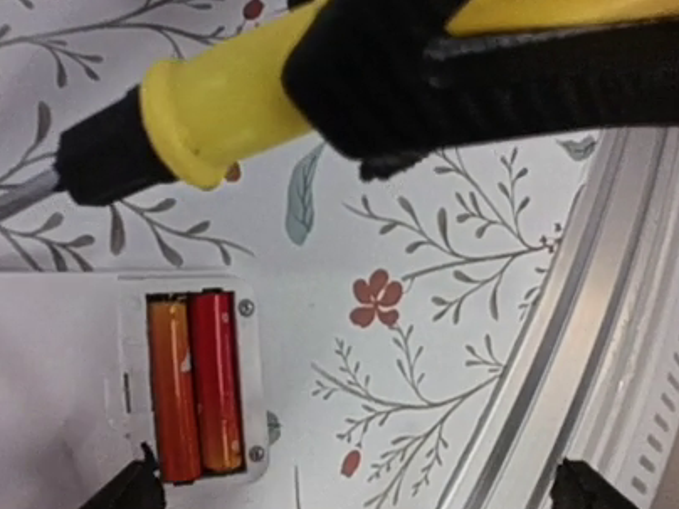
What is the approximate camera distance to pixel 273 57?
0.213 ft

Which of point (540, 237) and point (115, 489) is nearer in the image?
point (115, 489)

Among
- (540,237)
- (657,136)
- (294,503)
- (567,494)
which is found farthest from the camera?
(657,136)

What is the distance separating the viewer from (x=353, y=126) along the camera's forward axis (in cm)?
6.2

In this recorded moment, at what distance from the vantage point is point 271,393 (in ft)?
0.496

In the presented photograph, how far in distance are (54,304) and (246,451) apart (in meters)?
0.057

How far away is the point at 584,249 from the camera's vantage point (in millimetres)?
220

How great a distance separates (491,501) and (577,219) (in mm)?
116

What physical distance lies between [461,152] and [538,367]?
0.084 meters

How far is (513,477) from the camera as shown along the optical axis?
19.1cm

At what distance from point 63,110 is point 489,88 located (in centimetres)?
11.4

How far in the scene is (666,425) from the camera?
0.240m

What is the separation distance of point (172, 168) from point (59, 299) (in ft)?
0.194

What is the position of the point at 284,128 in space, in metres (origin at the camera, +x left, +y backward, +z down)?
(0.007, -0.069, -0.016)

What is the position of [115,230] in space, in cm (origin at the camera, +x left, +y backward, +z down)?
(5.6, -13.5, -0.5)

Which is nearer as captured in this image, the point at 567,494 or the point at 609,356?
the point at 567,494

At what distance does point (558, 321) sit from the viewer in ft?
0.682

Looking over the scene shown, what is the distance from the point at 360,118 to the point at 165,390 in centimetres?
8.8

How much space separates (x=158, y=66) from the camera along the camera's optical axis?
0.228 feet

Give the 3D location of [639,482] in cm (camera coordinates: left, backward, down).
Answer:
(-13.7, -22.7, 10.8)

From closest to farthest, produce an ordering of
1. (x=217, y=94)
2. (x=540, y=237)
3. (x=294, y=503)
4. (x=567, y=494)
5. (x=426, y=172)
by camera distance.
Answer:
(x=217, y=94) → (x=567, y=494) → (x=294, y=503) → (x=426, y=172) → (x=540, y=237)

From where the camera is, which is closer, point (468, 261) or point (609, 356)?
point (468, 261)

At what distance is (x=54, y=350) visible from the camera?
0.363 feet
